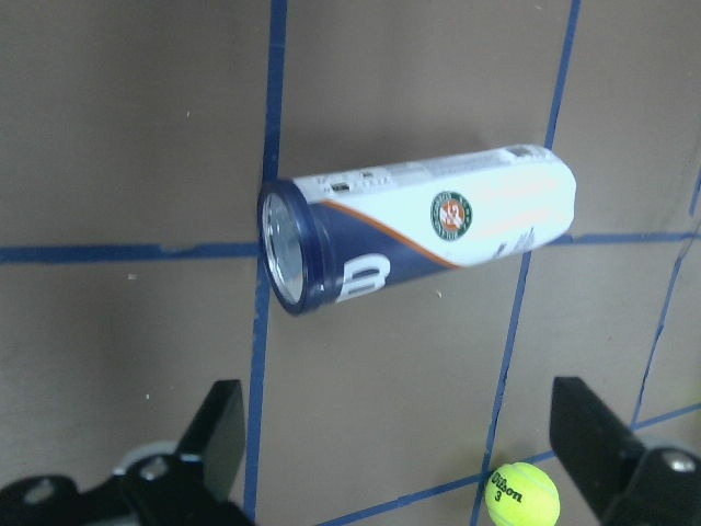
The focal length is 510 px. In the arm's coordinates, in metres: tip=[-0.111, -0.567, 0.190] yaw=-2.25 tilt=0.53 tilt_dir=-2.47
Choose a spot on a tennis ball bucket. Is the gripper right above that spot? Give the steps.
Tennis ball bucket: at (346, 235)
Going straight down, the gripper lands at: (232, 241)
Error right in the image ≈ 0.042 m
Error up in the image ≈ 0.016 m
Image right, in the arm's axes = (cos(yaw), sin(yaw)) = (cos(-2.25), sin(-2.25)) = (-0.628, -0.778)
Image up, in the arm's axes = (-sin(yaw), cos(yaw)) = (0.778, -0.628)
Move = error right × image right + error up × image up = 0.042 × (-0.628, -0.778) + 0.016 × (0.778, -0.628) = (-0.014, -0.043) m
Target = tip + move = (-0.111, -0.567) + (-0.014, -0.043) = (-0.125, -0.610) m
Length of the move = √((-0.014)² + (-0.043)²) = 0.045 m
Lined up (within 0.02 m)? 0.045 ≥ 0.02, so no
